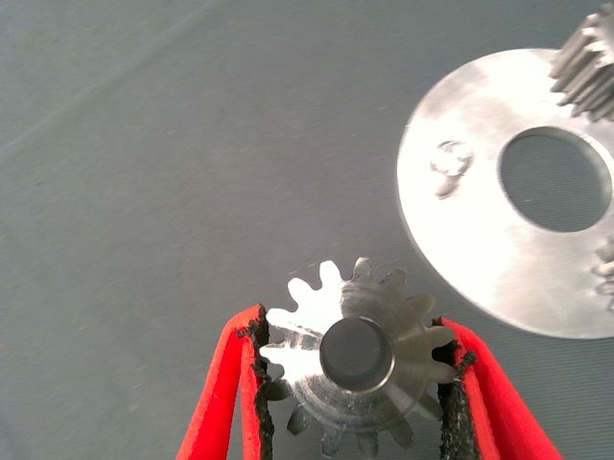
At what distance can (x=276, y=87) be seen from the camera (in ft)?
0.607

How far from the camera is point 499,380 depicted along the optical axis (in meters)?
0.072

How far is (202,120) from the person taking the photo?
182 mm

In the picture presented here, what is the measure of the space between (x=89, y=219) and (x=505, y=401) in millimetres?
176

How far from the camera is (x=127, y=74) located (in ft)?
0.624

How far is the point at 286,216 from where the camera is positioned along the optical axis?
0.168 meters

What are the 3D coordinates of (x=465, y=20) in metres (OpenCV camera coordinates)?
(0.079, -0.111, 0.193)

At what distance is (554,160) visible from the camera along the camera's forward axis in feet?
0.561

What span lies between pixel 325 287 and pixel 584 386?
13.2 cm

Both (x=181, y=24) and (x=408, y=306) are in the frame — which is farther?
(x=181, y=24)

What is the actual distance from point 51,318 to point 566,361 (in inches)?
8.48

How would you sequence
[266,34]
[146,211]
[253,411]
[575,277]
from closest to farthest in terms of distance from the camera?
[253,411] < [575,277] < [146,211] < [266,34]

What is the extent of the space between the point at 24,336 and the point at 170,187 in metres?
0.088

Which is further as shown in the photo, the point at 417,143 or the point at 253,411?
the point at 417,143

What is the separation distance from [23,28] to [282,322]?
0.234m

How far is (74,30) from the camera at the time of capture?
200 mm

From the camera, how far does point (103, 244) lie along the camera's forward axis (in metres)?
0.167

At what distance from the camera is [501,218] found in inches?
6.19

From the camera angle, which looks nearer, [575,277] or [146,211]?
[575,277]

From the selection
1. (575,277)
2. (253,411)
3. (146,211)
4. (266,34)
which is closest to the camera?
(253,411)

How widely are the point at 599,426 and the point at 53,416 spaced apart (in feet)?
0.704

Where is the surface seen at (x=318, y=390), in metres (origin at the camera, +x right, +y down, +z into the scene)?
(0.001, 0.031, 0.073)

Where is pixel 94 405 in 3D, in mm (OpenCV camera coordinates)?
(-88, 70, 149)
